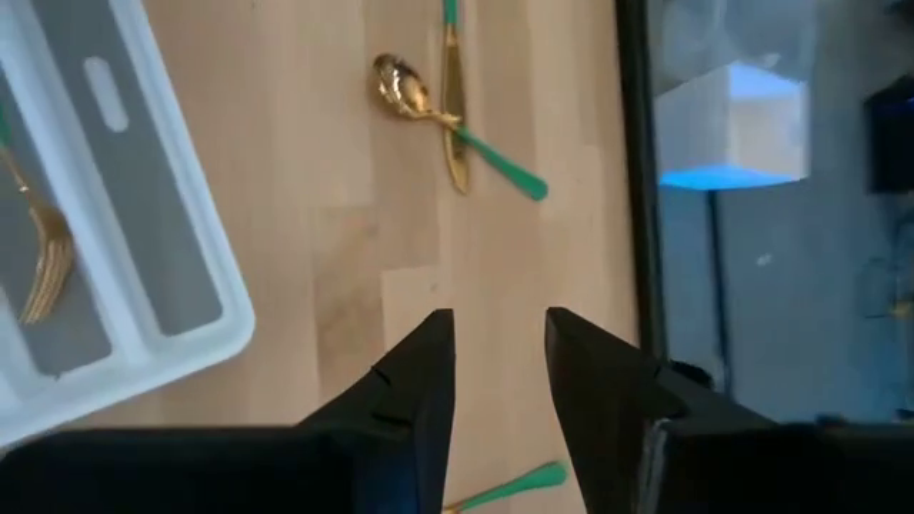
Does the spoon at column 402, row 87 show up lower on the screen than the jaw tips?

No.

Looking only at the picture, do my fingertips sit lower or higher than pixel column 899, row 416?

In the picture, the fingertips appear higher than pixel column 899, row 416.

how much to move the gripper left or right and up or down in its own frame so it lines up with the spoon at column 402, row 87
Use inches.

Move 2.0 in left and 2.0 in up.

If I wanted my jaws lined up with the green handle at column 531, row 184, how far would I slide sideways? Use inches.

Around 2.1 in right.

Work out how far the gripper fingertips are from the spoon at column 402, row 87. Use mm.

The gap is 271 mm.

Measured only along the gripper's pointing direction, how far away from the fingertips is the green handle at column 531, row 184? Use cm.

I'd say 29.4 cm.

